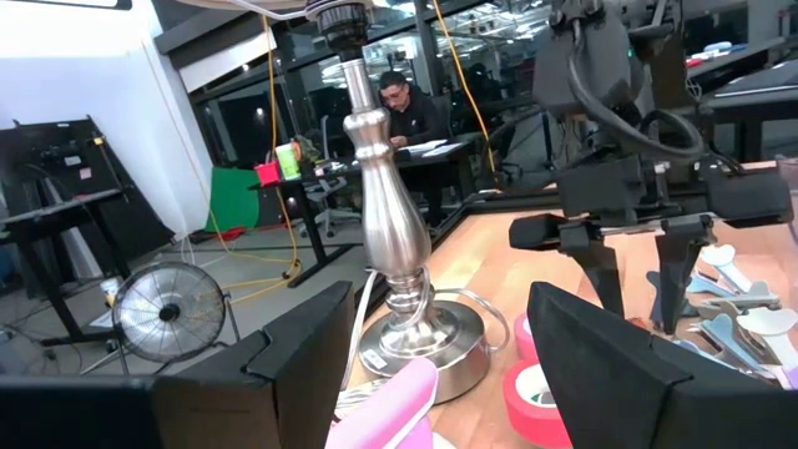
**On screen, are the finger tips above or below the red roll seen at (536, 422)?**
In the image, the finger tips are above the red roll seen at (536, 422).

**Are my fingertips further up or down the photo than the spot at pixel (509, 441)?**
The fingertips are further up in the photo.

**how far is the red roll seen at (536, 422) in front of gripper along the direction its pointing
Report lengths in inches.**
4.4 in more.

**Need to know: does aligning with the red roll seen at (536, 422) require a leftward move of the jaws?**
Nope.

